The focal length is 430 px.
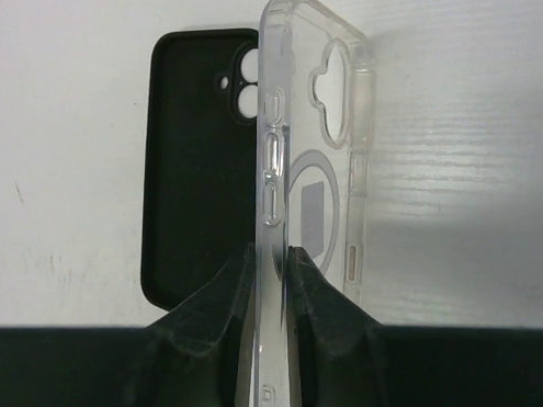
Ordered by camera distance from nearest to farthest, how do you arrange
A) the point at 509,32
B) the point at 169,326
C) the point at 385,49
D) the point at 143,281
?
the point at 169,326
the point at 509,32
the point at 385,49
the point at 143,281

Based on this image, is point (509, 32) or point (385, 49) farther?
point (385, 49)

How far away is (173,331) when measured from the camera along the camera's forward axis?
0.075 meters

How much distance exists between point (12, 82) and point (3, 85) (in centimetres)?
1.2

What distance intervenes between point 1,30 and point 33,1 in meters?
0.042

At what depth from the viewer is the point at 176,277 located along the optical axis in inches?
9.59

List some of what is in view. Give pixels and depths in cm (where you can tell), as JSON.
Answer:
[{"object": "black case", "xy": [195, 179], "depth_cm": 23.0}, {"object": "clear phone case", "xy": [310, 146]}]

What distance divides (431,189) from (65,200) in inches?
9.40

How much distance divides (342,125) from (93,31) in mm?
181

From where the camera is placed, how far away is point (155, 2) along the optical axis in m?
0.244

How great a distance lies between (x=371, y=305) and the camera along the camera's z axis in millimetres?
193

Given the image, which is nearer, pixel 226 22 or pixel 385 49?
pixel 385 49

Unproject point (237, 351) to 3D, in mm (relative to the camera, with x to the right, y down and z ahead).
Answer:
(-6, 27, 80)

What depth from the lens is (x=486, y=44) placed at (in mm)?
162

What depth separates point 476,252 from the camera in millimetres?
170

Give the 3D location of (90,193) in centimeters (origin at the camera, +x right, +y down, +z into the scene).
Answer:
(-11.8, -0.6, 28.3)

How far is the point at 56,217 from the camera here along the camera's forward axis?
0.992ft

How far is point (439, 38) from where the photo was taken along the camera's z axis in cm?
17.0
